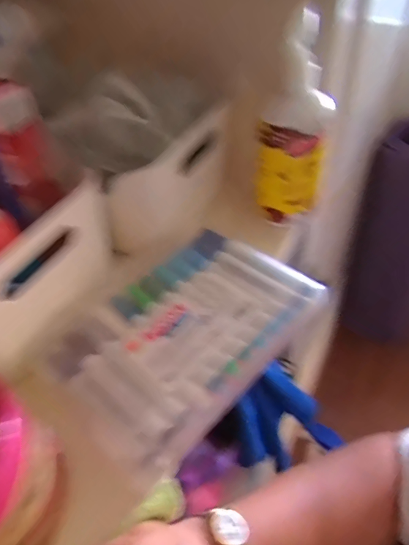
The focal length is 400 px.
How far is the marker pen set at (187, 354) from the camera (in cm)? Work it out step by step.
Edge pixels: (111, 453), (324, 285)
Physical size: about 19.8 cm
Apparent size = sqrt((324 - 111)^2 + (453 - 285)^2) = 271 px
Depth = focal length * physical size / apparent size = 400 * 19.8 / 271 = 29.2 cm
